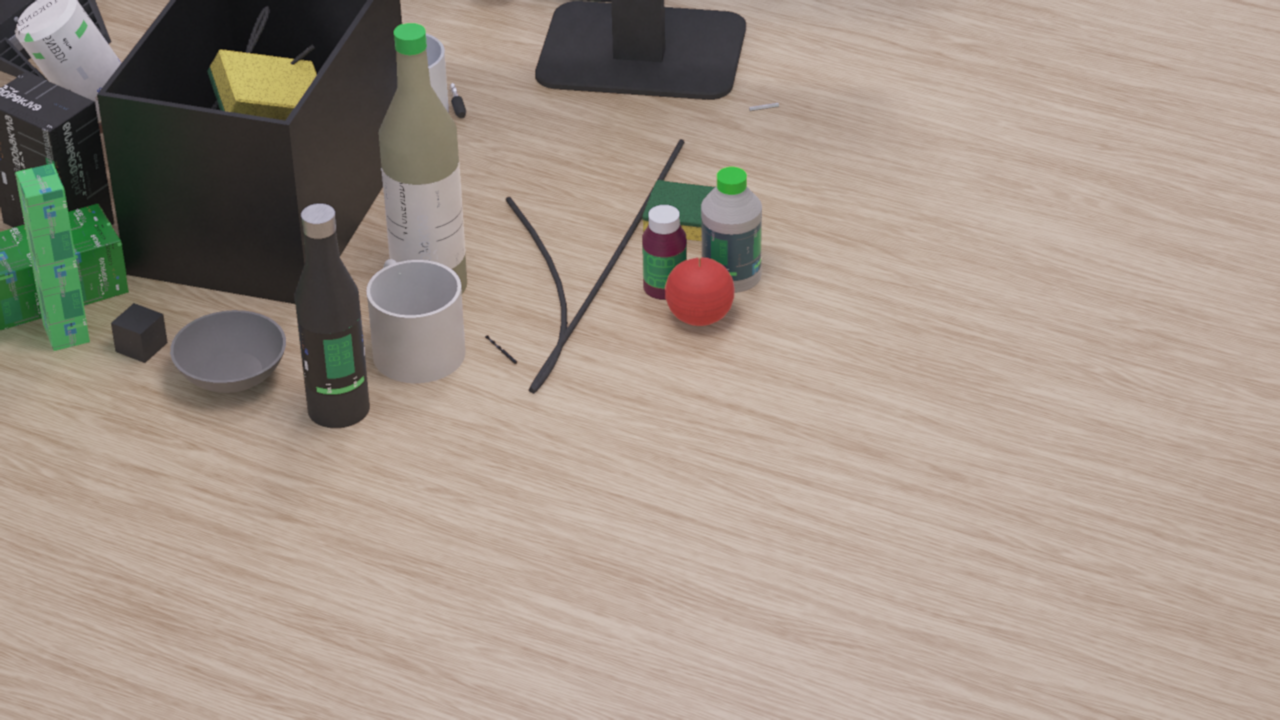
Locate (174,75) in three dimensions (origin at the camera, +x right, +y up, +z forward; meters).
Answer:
(-0.476, 0.291, 3.070)

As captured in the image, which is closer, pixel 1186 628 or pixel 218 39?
pixel 1186 628

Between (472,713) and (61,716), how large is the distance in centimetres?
35.1

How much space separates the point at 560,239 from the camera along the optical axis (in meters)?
3.083

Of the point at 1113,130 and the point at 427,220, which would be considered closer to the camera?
the point at 427,220

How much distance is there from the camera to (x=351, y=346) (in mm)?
2804

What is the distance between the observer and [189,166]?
2.934 m

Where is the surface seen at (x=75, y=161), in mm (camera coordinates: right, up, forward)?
(-569, 200, 3030)

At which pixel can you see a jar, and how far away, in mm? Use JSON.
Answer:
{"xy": [67, 47], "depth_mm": 3110}

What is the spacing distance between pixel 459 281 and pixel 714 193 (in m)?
0.271

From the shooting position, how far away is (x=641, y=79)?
3.291 meters

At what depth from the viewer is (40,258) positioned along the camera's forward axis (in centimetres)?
288.4

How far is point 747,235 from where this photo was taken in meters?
2.968

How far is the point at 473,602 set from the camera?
2.667 m

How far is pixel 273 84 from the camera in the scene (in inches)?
118.61

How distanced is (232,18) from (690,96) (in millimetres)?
501

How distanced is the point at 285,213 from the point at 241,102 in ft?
0.420

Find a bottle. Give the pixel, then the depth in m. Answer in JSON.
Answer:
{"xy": [330, 328], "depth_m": 2.780}

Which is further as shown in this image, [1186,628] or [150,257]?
[150,257]
